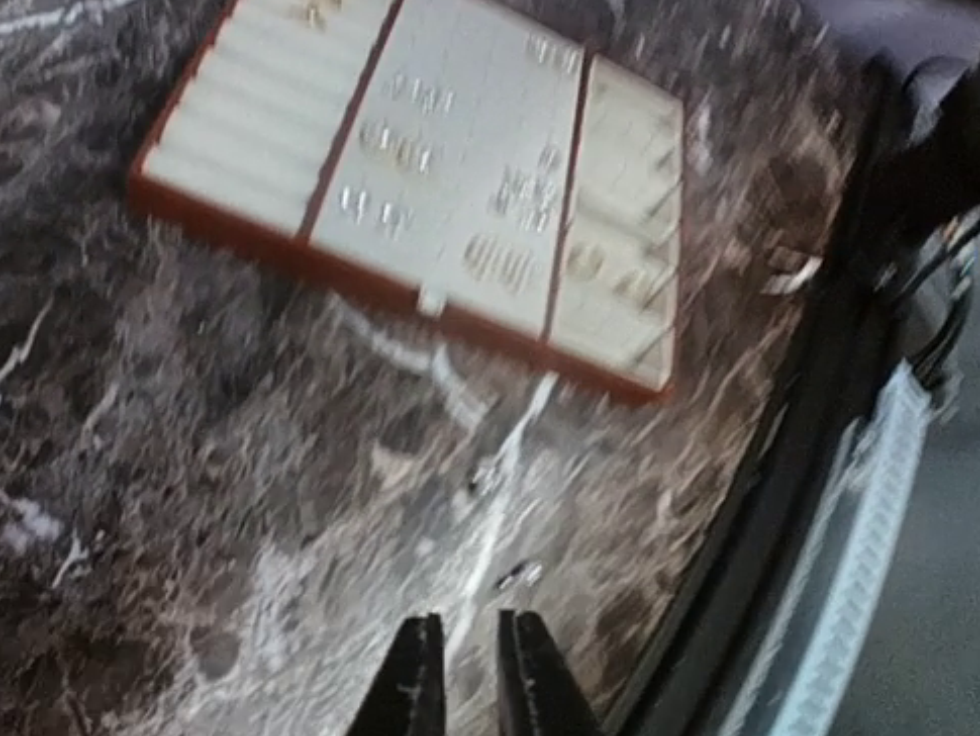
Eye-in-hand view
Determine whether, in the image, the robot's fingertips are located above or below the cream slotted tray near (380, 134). Below.
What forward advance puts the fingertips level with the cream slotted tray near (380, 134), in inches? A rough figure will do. ~7 in.
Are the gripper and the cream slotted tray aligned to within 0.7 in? No.
